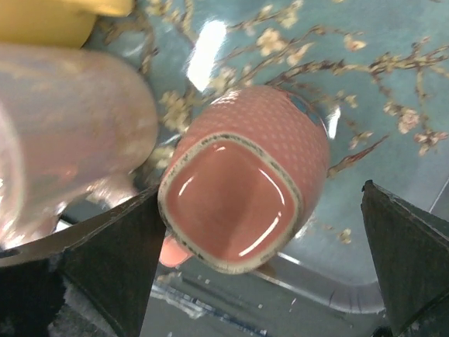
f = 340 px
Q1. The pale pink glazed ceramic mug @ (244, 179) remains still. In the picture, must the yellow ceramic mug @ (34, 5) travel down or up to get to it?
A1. Down

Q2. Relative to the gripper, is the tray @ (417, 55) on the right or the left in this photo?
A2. Right

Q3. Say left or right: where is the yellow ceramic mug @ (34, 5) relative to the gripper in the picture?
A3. Left

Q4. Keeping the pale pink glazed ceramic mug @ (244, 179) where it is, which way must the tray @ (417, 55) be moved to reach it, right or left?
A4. Left

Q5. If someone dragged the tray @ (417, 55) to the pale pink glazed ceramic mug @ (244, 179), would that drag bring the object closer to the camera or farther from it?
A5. Closer

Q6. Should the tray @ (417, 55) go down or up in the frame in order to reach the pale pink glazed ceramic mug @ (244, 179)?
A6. Down

